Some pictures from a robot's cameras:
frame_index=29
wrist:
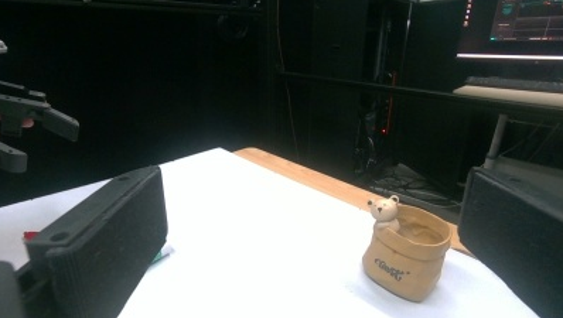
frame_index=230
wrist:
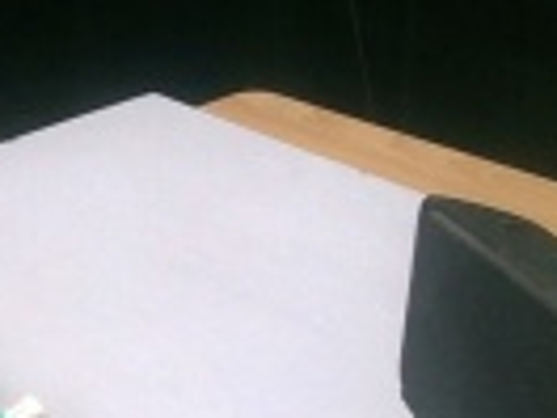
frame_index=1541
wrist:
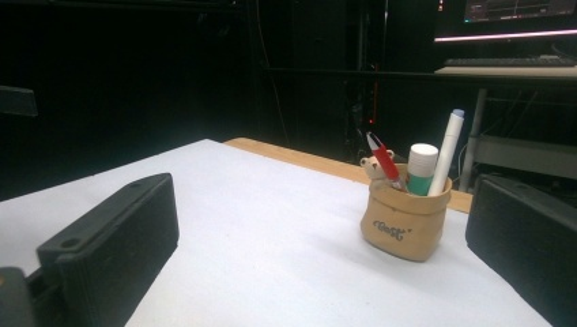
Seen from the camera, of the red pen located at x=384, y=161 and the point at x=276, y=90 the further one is the point at x=276, y=90.
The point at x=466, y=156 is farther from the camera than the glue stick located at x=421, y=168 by 1221 mm.
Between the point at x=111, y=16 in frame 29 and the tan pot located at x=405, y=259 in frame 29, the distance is 1188 mm.
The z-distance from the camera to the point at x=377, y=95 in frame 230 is 1541 mm.
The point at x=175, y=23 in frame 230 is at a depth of 1450 mm.
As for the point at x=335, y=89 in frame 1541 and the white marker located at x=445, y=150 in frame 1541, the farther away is the point at x=335, y=89 in frame 1541.
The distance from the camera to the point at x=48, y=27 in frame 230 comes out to 1298 mm.
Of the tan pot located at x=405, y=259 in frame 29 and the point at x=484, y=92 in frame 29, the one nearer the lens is the tan pot located at x=405, y=259 in frame 29.
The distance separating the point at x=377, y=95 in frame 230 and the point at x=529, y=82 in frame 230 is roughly 237 mm.
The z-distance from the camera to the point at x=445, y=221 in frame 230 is 97 mm.
